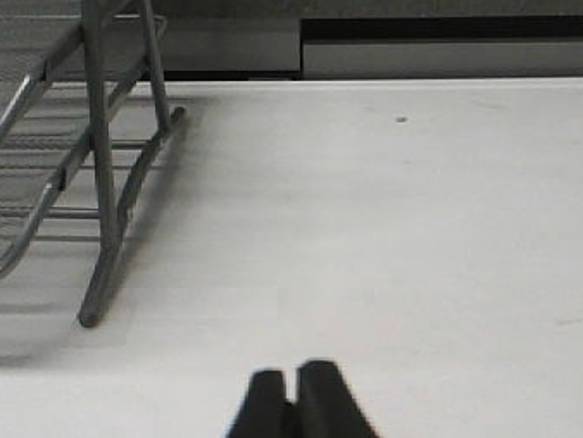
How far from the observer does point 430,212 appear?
533 millimetres

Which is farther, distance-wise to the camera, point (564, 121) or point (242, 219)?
point (564, 121)

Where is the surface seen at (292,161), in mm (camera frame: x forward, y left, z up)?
(603, -1, 41)

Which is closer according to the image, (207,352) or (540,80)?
(207,352)

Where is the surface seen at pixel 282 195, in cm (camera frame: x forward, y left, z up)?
(55.8, 0.6, 1.5)

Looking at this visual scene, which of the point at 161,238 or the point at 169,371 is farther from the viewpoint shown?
the point at 161,238

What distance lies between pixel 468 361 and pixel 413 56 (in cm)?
38.7

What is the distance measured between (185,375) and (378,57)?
0.414 metres

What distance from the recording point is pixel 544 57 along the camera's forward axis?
72.5 cm

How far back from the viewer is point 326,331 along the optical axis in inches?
16.93

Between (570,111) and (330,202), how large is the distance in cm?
23.5

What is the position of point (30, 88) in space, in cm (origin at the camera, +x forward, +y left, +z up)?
(38.8, 12.0, 6.0)

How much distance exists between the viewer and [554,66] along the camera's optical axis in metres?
0.728

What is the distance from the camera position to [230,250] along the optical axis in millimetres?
499

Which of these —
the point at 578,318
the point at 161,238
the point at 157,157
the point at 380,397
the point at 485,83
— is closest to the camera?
the point at 380,397

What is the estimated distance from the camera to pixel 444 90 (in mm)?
710

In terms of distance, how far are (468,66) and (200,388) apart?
0.443 meters

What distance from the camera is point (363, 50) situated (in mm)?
733

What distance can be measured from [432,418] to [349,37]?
0.430 m

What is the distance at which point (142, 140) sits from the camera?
0.594m

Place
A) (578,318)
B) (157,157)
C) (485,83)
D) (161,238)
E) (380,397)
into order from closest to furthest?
(380,397) → (578,318) → (161,238) → (157,157) → (485,83)

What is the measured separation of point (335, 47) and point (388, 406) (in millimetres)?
421

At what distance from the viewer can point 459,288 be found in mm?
460
